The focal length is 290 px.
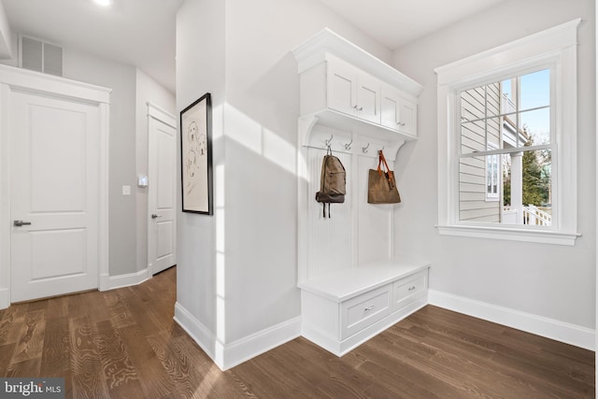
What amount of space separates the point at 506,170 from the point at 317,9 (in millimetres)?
2243

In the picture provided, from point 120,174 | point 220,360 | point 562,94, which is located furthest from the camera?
point 120,174

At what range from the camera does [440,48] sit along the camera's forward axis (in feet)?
9.65

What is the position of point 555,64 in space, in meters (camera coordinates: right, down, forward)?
(2.06, -1.08, 2.33)

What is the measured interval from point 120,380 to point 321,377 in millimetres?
1219

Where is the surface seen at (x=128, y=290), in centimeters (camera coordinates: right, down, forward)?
(-206, 109, 349)

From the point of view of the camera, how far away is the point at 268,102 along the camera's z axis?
7.03ft

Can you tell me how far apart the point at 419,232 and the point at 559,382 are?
5.19 feet

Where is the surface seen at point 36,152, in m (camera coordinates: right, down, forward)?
(-2.81, -0.50, 3.11)

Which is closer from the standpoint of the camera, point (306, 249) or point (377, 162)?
point (306, 249)

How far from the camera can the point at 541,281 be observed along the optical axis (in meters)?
2.35

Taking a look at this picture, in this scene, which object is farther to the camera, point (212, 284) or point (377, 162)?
point (377, 162)

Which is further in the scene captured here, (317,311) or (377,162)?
(377,162)

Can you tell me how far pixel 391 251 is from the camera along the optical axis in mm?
3258

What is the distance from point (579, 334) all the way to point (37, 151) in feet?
17.1

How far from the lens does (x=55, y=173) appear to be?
3.21m

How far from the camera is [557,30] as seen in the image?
2.24 metres

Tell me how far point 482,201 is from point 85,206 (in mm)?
4379

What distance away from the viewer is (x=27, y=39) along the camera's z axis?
3.02 m

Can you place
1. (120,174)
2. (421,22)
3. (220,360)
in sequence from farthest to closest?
1. (120,174)
2. (421,22)
3. (220,360)

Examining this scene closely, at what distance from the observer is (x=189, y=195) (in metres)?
2.41

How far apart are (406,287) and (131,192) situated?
3.46 meters

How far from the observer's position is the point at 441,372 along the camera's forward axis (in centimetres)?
183
